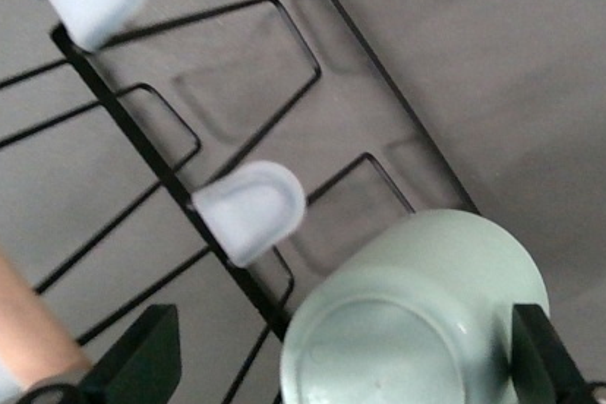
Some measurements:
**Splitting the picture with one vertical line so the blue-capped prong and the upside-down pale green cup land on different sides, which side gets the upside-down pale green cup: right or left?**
right

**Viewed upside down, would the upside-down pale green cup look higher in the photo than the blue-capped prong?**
yes

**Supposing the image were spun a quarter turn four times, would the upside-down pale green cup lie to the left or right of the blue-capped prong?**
right

